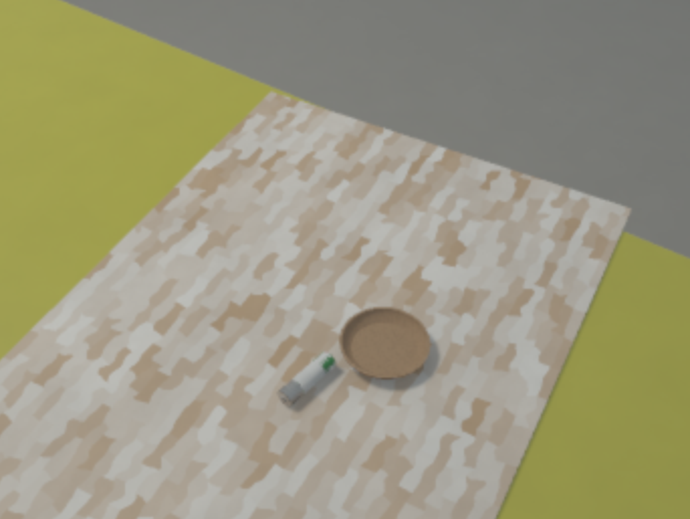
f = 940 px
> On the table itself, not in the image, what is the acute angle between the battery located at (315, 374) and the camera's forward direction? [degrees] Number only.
40
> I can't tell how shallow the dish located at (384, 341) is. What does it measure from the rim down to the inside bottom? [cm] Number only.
0.9
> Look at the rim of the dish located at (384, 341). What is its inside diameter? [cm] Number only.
6.6
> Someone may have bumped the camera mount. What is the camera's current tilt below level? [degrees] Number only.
46
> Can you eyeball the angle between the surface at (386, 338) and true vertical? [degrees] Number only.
90
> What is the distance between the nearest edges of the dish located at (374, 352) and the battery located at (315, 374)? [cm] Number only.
0.7
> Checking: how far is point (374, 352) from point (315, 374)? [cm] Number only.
5.4
